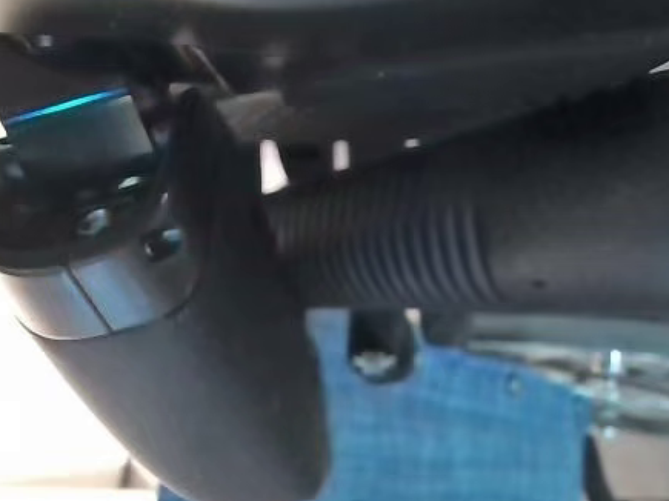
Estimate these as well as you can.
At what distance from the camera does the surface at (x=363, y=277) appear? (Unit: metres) 0.076 metres
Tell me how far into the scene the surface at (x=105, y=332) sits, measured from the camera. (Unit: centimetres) 6.2 centimetres
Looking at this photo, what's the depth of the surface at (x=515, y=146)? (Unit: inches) 2.6 inches
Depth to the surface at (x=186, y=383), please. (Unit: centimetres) 6.8 centimetres
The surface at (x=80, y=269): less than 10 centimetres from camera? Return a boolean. True
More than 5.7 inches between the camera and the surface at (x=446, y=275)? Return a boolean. False
